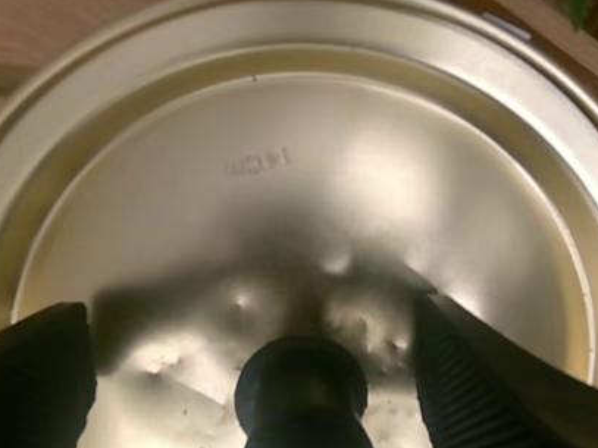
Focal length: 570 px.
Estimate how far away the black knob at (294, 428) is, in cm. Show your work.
True size ≈ 2.2 cm
Edge pixels: (246, 434), (361, 422)
Apparent size = √((361 − 246)² + (434 − 422)²) = 116 px
Depth = focal length × true size / apparent size = 570 × 2.2 / 116 = 10.8 cm
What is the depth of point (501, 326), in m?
0.136
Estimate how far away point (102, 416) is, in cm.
13.5
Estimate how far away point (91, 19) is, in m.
0.179
